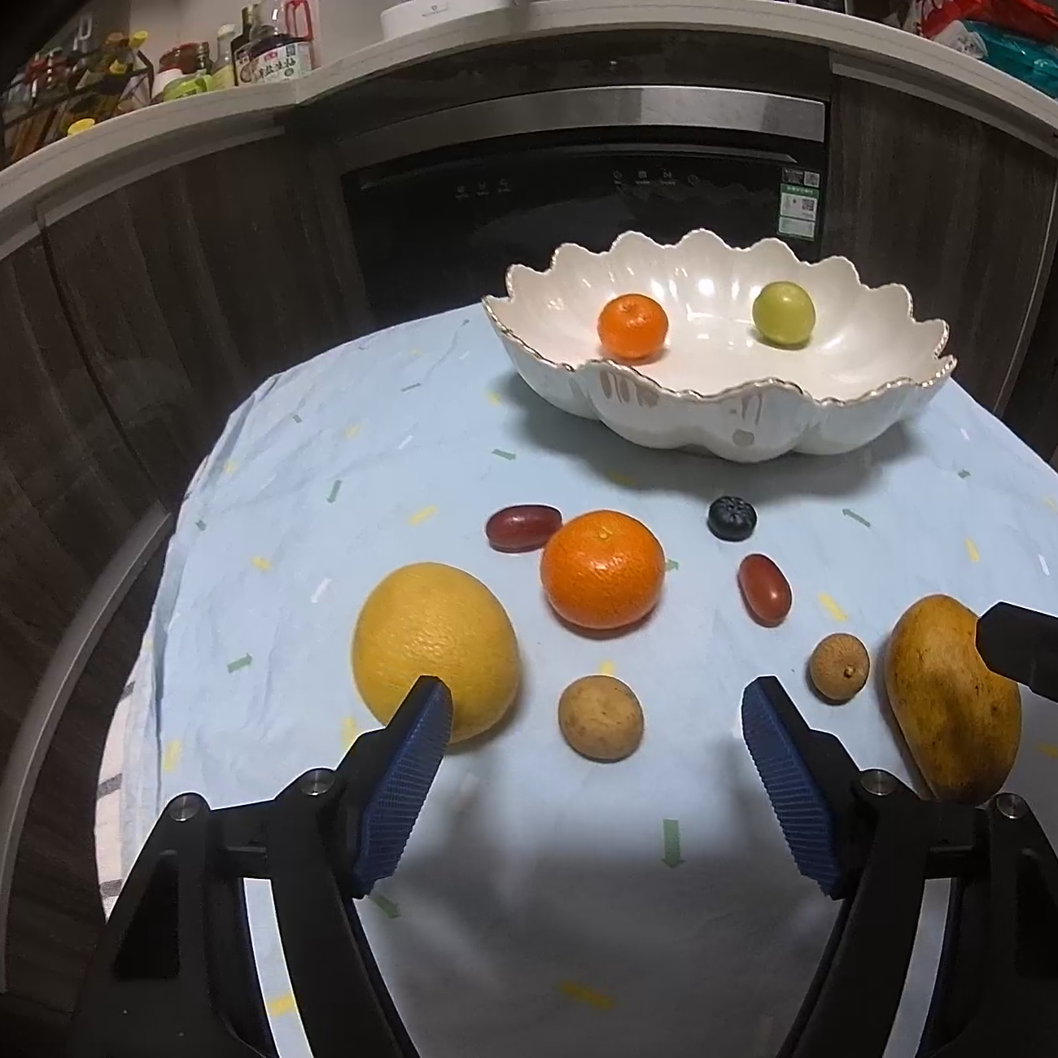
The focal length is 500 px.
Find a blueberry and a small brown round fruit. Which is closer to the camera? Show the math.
Blueberry: pixel (731, 518), depth ≈ 21.1 cm
Small brown round fruit: pixel (601, 719), depth ≈ 14.2 cm
Depths: 14.2 < 21.1
Closer to the camera: small brown round fruit
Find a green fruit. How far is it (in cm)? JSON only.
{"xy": [784, 314], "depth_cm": 30.6}
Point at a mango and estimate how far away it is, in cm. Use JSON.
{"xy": [950, 697], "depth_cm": 12.3}
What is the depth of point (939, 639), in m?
0.13
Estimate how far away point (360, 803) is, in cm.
6.8
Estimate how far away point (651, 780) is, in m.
0.14
